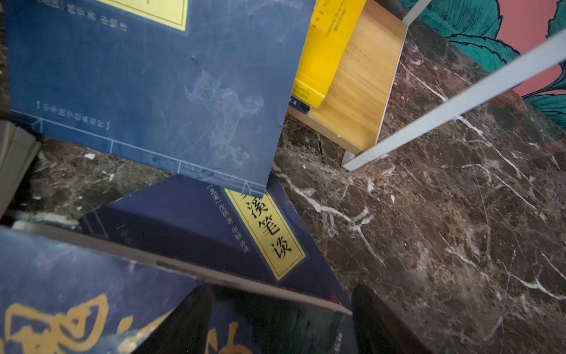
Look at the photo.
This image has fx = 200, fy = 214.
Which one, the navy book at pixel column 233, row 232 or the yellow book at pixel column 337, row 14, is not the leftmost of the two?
The yellow book
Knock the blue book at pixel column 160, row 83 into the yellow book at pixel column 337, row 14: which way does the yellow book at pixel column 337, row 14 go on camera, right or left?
Right
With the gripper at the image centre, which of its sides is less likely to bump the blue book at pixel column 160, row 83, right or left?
Right
